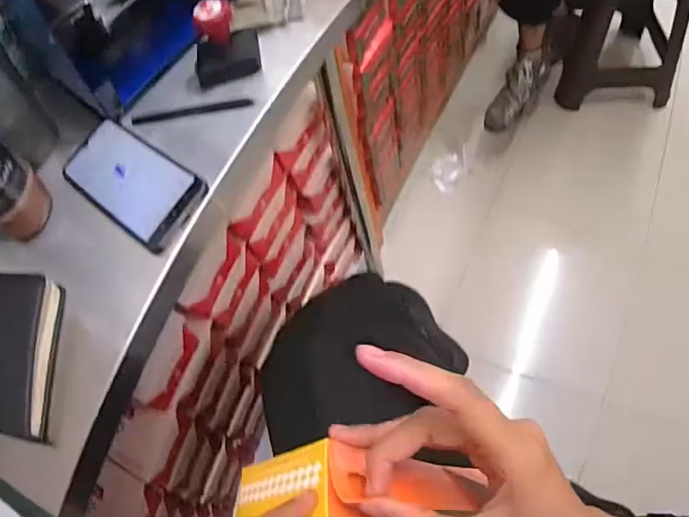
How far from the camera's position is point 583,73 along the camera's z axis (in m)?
1.328

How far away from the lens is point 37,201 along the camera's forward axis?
0.472 metres

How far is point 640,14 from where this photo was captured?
4.969ft

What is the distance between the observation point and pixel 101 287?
45.4 centimetres

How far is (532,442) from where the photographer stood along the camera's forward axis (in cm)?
22.0

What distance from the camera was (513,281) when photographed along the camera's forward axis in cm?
124.5

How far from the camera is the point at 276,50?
0.532 m

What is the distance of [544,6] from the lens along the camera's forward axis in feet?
3.596
